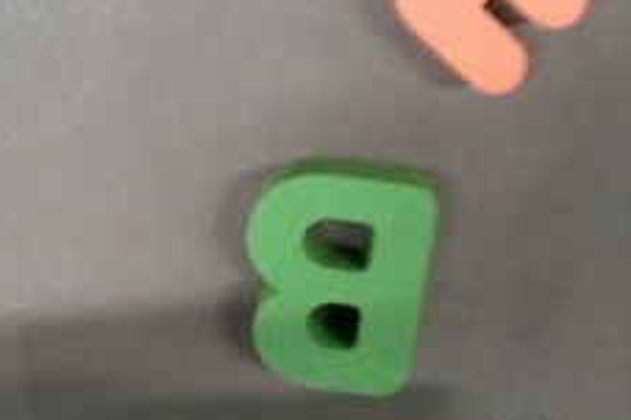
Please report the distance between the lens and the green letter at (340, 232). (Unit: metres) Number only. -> 0.157
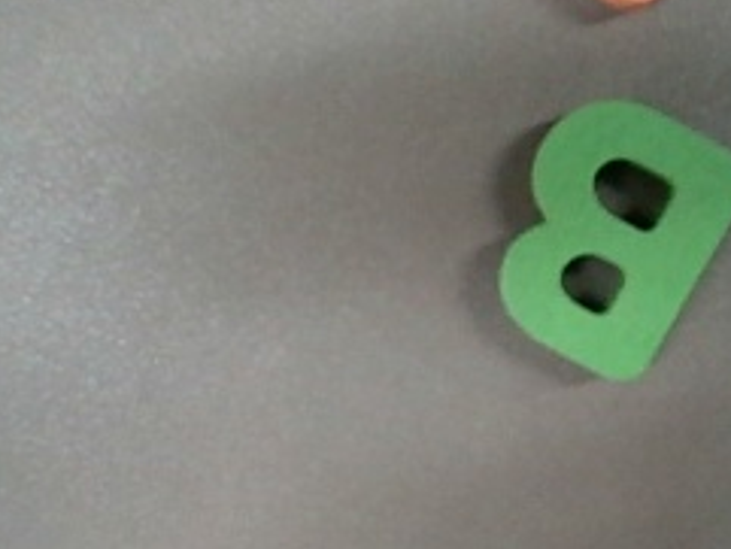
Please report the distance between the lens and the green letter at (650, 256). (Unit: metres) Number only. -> 0.148
